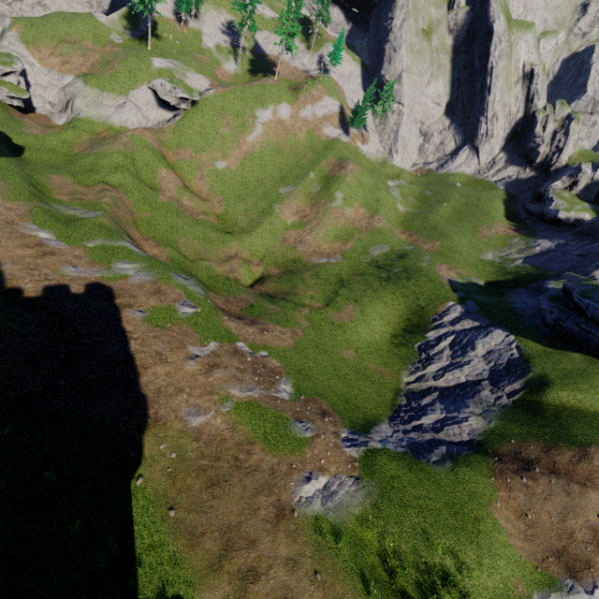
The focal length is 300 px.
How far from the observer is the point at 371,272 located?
143ft

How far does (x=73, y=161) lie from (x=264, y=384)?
127ft

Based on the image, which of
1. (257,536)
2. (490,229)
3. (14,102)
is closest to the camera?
(257,536)

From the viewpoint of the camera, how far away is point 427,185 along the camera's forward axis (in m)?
62.8

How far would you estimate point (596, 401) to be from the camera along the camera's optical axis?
78.8 ft

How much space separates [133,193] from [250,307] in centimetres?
2127

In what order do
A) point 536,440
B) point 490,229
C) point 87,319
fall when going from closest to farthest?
1. point 87,319
2. point 536,440
3. point 490,229

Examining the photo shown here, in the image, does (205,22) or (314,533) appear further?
(205,22)

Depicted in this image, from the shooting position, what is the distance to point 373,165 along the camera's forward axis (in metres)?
63.1

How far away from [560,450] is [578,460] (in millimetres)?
1020

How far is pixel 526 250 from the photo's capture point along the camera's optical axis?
47.4 m

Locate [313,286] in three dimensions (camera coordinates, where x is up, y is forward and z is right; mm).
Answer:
(1651, 39125, 1773)

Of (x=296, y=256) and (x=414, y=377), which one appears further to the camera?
(x=296, y=256)

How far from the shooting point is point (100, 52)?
49.2 meters

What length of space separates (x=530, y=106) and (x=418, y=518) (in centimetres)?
7762

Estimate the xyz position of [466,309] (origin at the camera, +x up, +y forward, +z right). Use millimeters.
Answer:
(-1171, 35688, 19907)

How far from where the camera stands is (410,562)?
50.7ft

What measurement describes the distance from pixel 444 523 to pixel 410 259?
3392 centimetres

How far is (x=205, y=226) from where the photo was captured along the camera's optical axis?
4225 centimetres

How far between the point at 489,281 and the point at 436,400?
81.8ft

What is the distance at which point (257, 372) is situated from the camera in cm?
2341

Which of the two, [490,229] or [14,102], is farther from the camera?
[490,229]

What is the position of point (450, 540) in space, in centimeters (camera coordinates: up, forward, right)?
(-1300, 1616, 815)
